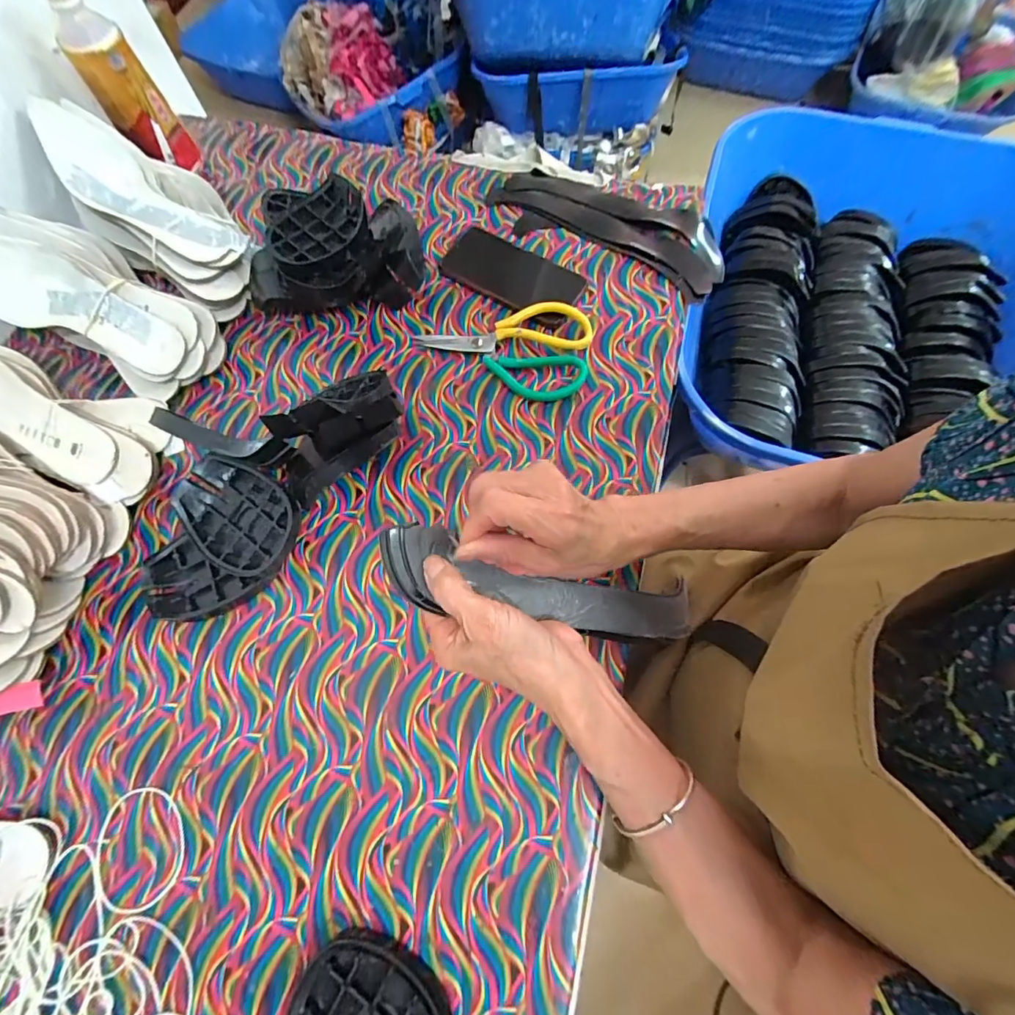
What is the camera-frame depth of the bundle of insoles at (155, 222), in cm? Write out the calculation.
Opposite edges: (27, 107), (252, 254)
Real span across the line of sight ≈ 30.4 cm
Span in the image = √((252 − 27)² + (254 − 107)²) = 269 px
Focal length ≈ 470 px
Depth = focal length × real span ÷ span in the image = 470 × 30.4 ÷ 269 = 53.1 cm
